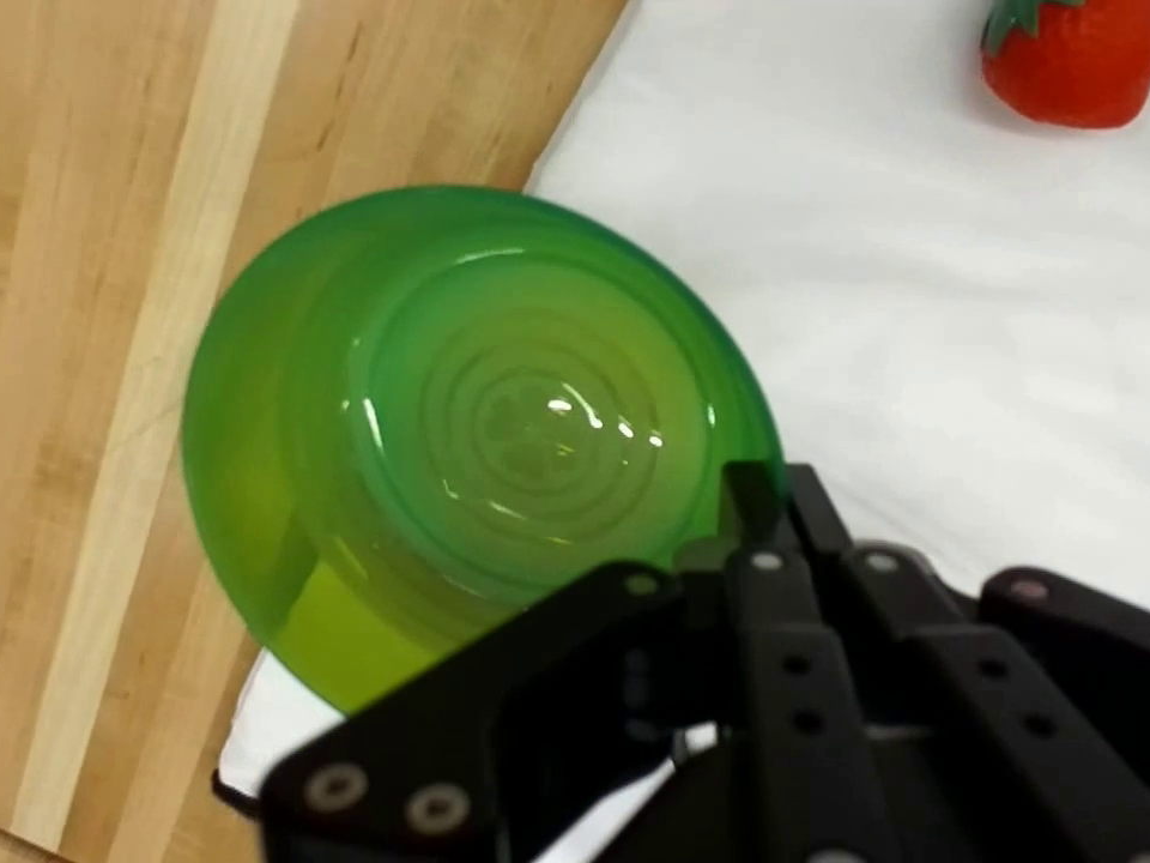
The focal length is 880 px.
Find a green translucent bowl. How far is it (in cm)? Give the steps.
Pixel: (497, 408)
Endpoints: (198, 525), (698, 298)
Size in pixels = √((698 − 198)² + (525 − 298)²) = 549 px
True size ≈ 12.1 cm
Distance = focal length × true size / size in pixels = 880 × 12.1 / 549 = 19.4 cm
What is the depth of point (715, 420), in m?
0.192
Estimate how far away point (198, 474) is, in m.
0.194
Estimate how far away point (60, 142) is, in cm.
32.0
